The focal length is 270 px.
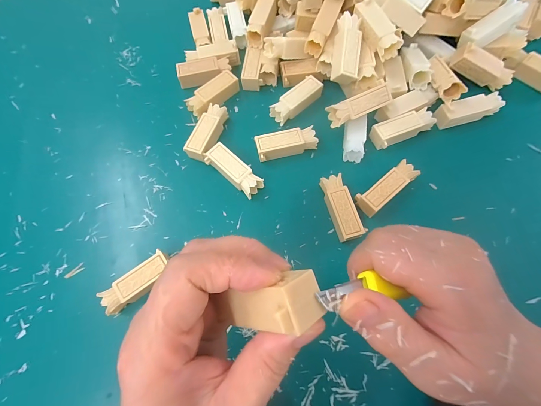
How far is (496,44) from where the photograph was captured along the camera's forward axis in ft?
0.933

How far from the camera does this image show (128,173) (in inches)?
11.01

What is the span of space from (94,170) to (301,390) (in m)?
0.289

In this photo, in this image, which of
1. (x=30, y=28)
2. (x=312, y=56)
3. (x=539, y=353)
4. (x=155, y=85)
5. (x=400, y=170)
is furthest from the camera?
(x=30, y=28)

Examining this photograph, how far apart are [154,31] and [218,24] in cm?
9.4

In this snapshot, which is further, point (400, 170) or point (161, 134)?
point (161, 134)

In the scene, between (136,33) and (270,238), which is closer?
(270,238)

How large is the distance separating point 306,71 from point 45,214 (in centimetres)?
31.1

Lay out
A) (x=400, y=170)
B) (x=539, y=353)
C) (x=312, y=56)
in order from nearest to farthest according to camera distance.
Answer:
(x=539, y=353)
(x=400, y=170)
(x=312, y=56)

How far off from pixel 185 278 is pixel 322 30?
280 mm

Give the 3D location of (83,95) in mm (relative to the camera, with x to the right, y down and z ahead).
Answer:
(-225, -130, 322)

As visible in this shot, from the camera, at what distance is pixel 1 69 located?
1.103 ft

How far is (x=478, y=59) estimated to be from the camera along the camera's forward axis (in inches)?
10.87

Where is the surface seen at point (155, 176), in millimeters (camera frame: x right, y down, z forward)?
(-120, -28, 279)

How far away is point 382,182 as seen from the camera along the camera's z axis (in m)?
0.250

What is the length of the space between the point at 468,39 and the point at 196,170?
0.317 metres

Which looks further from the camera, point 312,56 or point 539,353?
point 312,56

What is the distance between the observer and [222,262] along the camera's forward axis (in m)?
0.104

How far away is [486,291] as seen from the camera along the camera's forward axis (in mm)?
119

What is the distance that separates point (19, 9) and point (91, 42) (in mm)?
138

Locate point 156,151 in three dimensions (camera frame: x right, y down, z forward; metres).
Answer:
(-0.124, -0.055, 0.289)

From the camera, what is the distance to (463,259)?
0.412 ft

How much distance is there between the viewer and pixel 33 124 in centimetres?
30.5
